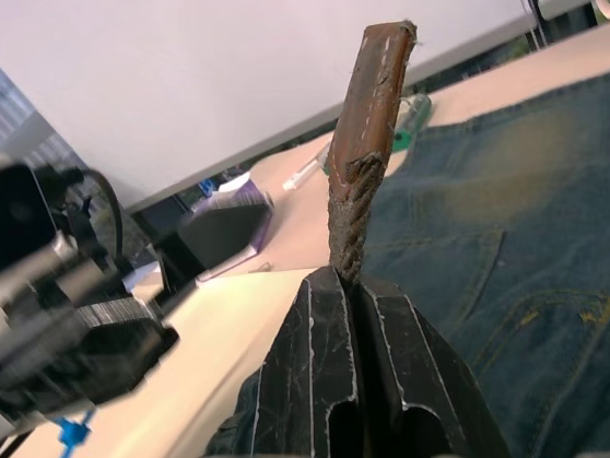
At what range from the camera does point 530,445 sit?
6.74 inches

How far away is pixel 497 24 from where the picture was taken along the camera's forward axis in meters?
0.627

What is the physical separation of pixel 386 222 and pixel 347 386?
34.0cm

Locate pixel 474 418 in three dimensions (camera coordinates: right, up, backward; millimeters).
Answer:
(24, -26, -58)

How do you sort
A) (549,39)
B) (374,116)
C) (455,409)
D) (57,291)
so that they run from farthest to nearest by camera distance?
(549,39) → (57,291) → (374,116) → (455,409)

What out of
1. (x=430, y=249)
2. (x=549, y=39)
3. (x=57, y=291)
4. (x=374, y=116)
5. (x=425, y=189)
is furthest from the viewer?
(x=549, y=39)

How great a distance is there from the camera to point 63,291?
0.578ft

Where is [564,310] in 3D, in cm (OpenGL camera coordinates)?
(13.1, -4.1, -21.0)

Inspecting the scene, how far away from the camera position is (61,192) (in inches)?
7.51

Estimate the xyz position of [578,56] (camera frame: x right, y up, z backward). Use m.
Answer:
(0.285, 0.180, -0.435)

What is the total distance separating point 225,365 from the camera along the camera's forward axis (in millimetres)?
380

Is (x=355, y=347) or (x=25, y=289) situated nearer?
(x=355, y=347)

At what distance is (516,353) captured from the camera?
0.208 meters

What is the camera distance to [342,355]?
64 mm

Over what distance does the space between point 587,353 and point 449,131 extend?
0.326m

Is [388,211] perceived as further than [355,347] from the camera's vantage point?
Yes

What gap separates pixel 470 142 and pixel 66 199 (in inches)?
14.28

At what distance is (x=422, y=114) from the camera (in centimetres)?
55.7

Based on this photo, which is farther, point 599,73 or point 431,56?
point 431,56

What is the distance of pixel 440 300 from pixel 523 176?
129 millimetres

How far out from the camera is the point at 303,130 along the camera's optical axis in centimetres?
92.2

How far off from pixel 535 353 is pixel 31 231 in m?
0.231

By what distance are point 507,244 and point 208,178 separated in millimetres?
979
